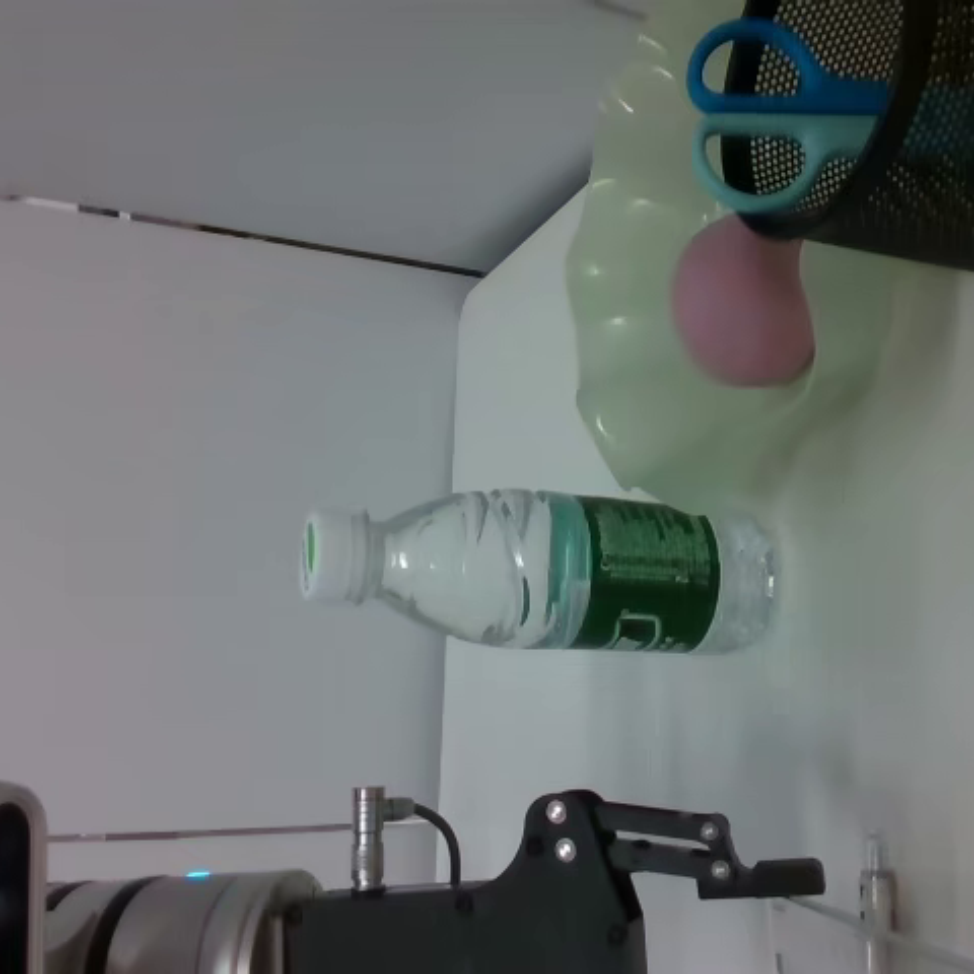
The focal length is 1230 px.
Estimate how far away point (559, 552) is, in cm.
44.2
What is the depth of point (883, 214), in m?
0.292
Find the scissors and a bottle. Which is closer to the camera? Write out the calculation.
Scissors: pixel (832, 116), depth ≈ 31.6 cm
Bottle: pixel (526, 569), depth ≈ 43.9 cm
Compare the depths: 31.6 < 43.9
Closer: scissors
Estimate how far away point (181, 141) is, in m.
0.695
